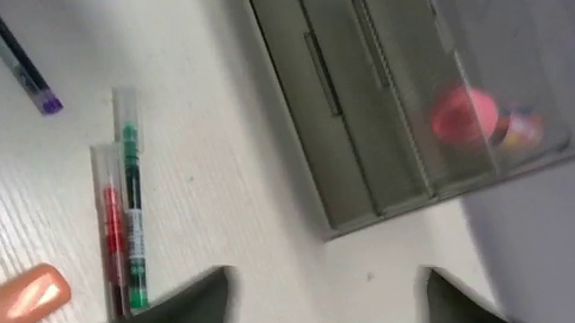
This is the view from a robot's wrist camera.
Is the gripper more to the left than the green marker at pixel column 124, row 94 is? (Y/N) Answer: N
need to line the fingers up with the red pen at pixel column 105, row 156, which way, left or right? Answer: Pretty sure it's left.
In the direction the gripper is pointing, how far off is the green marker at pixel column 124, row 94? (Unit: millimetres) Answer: It's 170 mm.
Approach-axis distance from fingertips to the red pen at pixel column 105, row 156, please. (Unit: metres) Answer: About 0.123 m.
